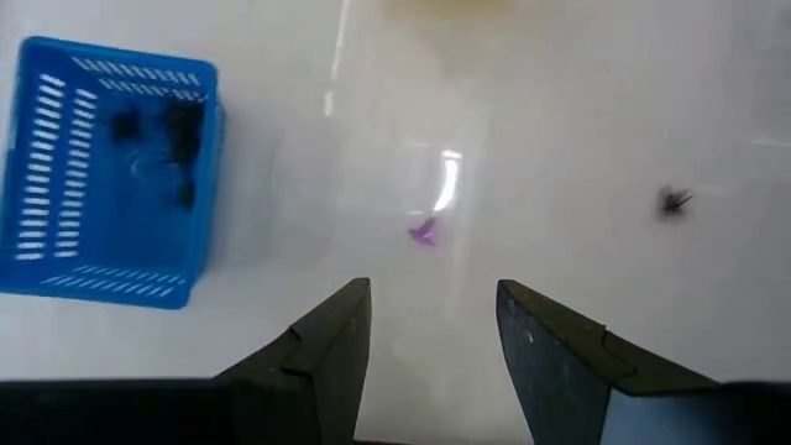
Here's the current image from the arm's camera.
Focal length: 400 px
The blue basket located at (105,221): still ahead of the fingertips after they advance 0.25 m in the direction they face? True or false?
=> False
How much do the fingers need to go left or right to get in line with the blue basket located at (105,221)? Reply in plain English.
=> The off-center distance of the blue basket located at (105,221) from the gripper centerline is 0.224 m left.
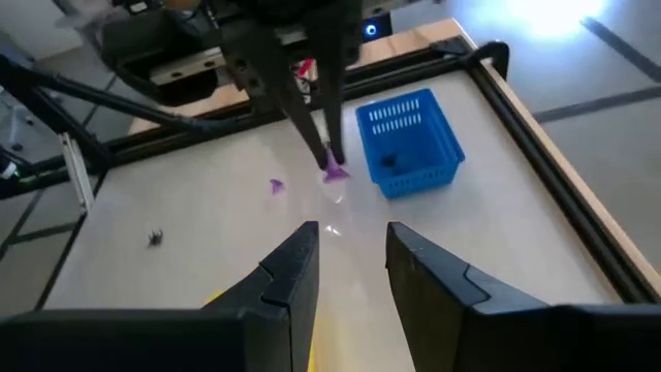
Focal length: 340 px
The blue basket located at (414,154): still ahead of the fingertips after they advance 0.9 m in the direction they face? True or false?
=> False
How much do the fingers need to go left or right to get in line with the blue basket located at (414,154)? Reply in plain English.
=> The off-center distance of the blue basket located at (414,154) from the gripper centerline is 0.113 m right.
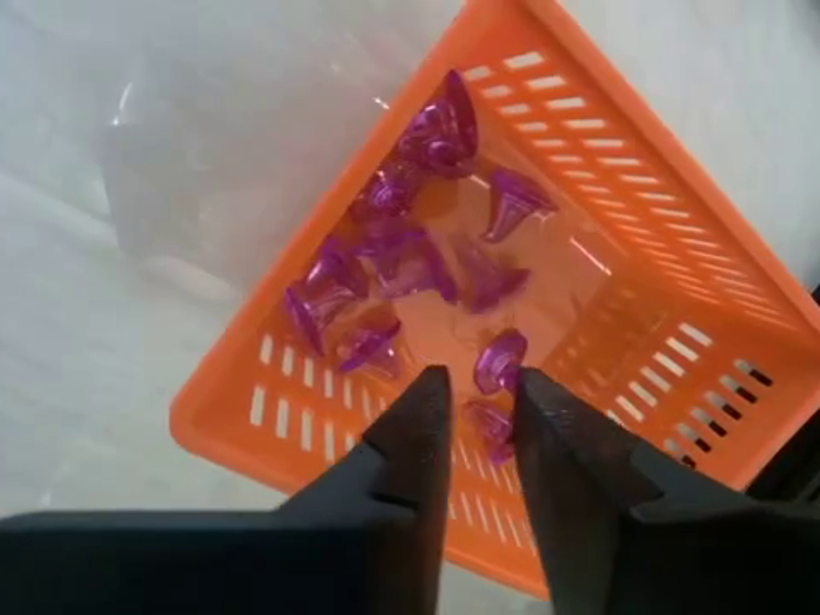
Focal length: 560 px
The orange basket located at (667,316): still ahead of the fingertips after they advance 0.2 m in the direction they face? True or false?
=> False
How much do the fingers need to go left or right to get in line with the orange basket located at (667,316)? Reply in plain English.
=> The off-center distance of the orange basket located at (667,316) from the gripper centerline is 0.071 m right.
